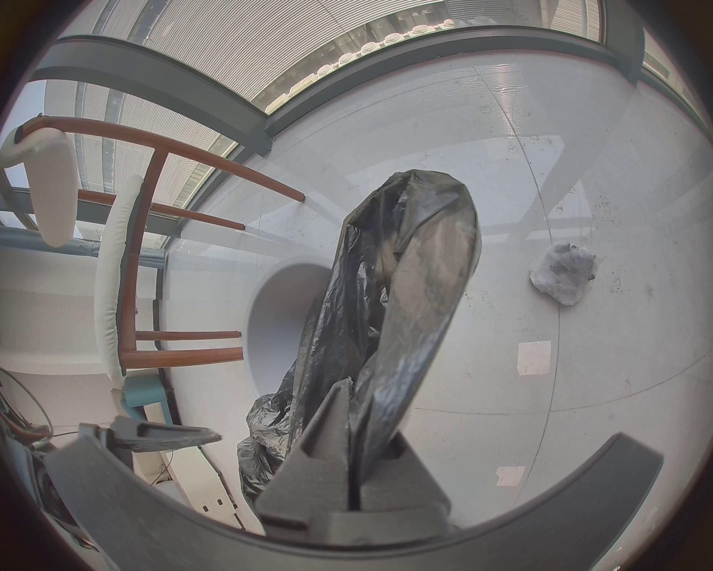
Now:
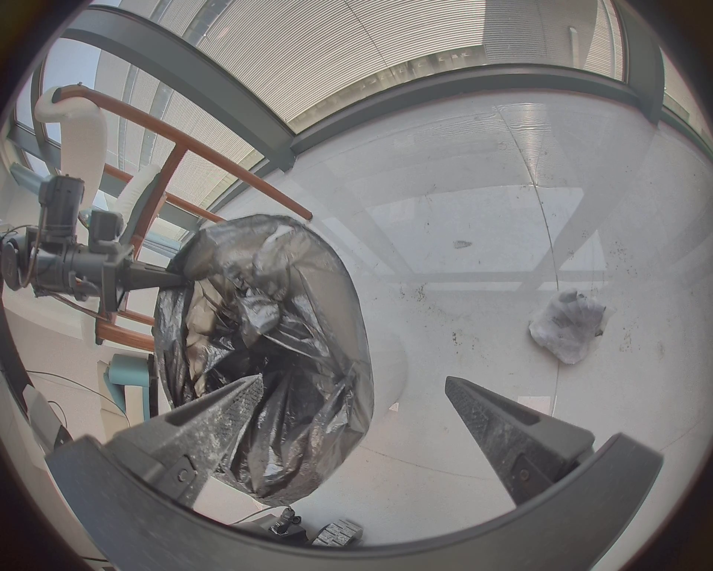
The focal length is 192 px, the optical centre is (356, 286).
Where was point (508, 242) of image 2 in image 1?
[502, 202]
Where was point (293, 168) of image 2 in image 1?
[272, 152]
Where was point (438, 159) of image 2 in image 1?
[425, 126]
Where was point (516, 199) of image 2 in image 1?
[505, 161]
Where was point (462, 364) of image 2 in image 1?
[476, 316]
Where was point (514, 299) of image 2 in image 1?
[513, 252]
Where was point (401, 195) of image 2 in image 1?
[394, 165]
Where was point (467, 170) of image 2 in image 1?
[455, 135]
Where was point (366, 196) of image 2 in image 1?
[357, 170]
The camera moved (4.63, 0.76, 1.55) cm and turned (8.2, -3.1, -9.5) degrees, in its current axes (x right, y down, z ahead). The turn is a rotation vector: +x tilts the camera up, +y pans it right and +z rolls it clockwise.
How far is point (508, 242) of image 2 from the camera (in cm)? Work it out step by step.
Match in image 1: (502, 202)
Lens distortion: too large to triangulate
Depth ≈ 27.4 cm
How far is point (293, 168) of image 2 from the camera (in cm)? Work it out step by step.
Match in image 1: (272, 152)
Lens distortion: too large to triangulate
Depth ≈ 73.4 cm
